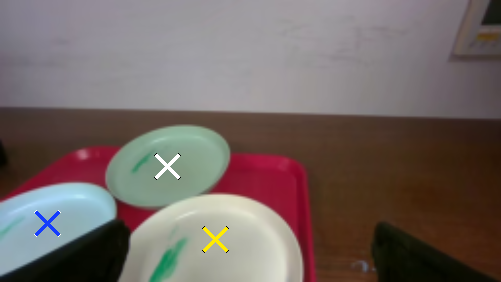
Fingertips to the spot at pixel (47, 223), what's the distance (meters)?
0.353 metres
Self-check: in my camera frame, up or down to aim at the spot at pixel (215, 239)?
down
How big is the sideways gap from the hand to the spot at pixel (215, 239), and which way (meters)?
left by 0.039 metres
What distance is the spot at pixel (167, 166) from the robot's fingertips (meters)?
0.346 metres
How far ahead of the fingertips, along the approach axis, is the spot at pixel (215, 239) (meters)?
0.148 metres
